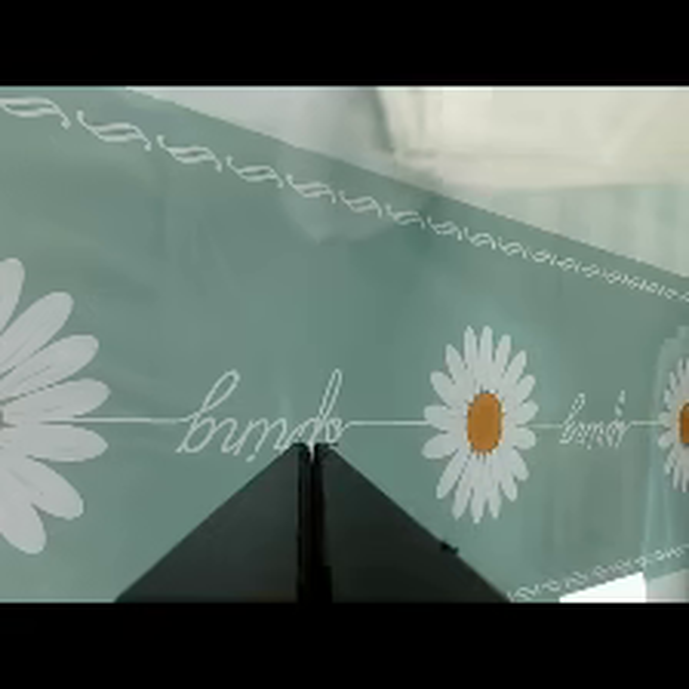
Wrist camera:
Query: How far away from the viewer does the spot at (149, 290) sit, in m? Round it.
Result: Approximately 0.31 meters.
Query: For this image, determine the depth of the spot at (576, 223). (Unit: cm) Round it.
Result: That's 53 centimeters.
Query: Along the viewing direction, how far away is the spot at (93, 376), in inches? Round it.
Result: About 11 inches from the camera.
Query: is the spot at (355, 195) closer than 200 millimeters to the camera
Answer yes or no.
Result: no
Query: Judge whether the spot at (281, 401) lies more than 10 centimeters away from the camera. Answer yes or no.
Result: yes
